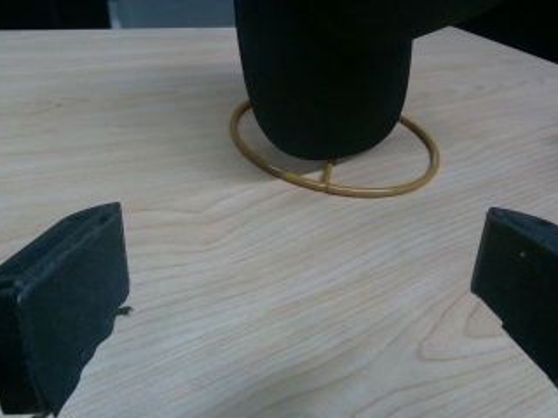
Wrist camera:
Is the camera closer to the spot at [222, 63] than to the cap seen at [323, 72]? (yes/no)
no
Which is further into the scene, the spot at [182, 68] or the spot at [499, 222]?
the spot at [182, 68]
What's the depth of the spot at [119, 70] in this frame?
about 13.8in
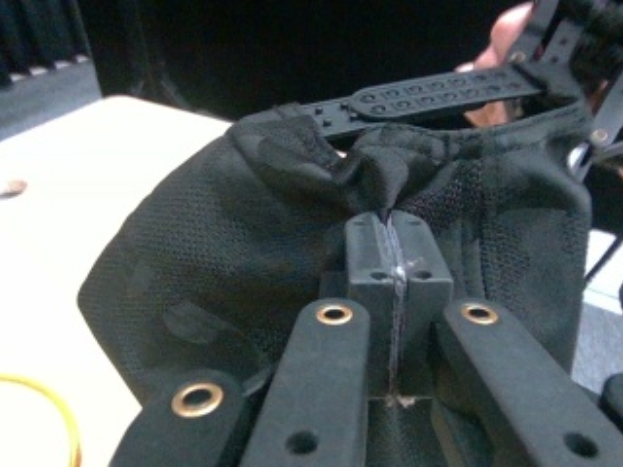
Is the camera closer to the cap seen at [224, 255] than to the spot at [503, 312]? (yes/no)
no
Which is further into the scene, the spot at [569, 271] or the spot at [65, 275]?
the spot at [65, 275]
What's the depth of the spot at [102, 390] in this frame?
about 11.3in
